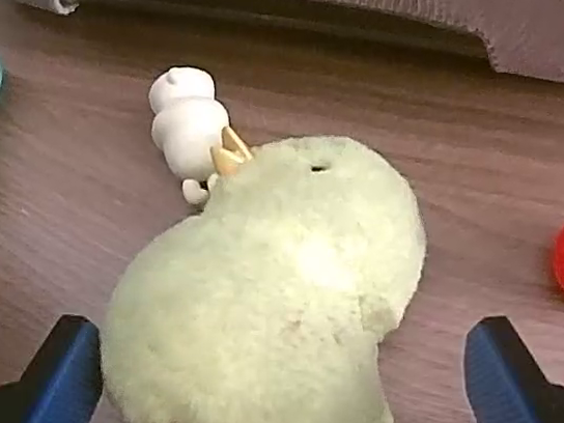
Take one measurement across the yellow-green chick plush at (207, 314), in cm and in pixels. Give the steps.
Physical size ≈ 4.8 cm
Edges: (111, 299), (383, 342)
Size in the image = √((383 - 111)² + (342 - 299)²) = 275 px
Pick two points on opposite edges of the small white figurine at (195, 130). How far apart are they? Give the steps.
Physical size ≈ 1.9 cm
Edges: (158, 148), (228, 115)
Size in the image = √((228 - 158)² + (148 - 115)²) = 77 px
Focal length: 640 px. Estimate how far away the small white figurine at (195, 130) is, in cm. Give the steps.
Depth = focal length × physical size / size in the image = 640 × 1.9 / 77 = 15.8 cm
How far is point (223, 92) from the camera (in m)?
0.177
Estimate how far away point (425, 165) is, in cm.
16.2
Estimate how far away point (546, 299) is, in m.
0.141
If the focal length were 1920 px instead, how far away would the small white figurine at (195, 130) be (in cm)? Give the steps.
Depth = focal length × physical size / size in the image = 1920 × 1.9 / 77 = 47.4 cm
